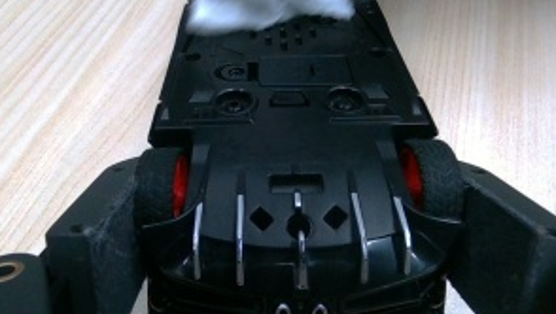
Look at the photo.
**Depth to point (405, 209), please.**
73 millimetres

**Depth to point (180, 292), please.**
75 millimetres

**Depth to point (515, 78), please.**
158 millimetres

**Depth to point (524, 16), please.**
177 millimetres

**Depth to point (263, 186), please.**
74 millimetres

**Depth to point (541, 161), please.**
139 millimetres

